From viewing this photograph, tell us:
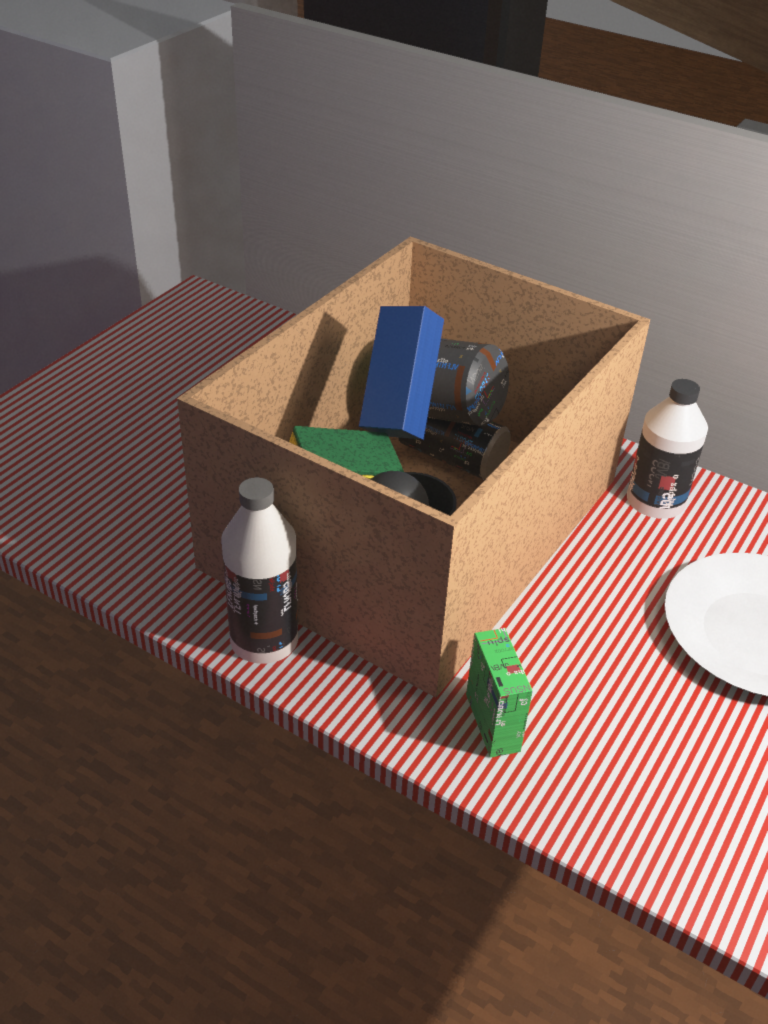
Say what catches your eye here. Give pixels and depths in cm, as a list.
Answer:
- bottle (260, 577): 98.8 cm
- box (498, 692): 93.7 cm

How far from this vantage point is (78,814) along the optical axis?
1.94 m

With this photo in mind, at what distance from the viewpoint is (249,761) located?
2.04m

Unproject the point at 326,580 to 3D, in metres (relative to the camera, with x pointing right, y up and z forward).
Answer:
(-0.054, -0.065, 1.039)

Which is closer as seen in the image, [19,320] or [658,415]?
[658,415]

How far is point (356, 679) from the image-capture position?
1055mm

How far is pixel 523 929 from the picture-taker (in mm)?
1811

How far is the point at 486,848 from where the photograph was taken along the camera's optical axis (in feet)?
6.30

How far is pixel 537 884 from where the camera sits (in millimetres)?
1873

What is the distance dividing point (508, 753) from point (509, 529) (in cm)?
20.5

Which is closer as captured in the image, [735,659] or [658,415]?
[735,659]

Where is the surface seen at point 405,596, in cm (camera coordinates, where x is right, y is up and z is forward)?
(1.9, -7.6, 98.3)

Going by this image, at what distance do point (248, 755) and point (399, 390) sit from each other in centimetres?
116.2

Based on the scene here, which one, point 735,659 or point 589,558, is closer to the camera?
point 735,659

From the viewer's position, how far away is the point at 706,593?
1.15 meters

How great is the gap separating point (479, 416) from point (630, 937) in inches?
41.84

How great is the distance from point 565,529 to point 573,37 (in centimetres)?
460.7

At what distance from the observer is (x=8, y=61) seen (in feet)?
5.66
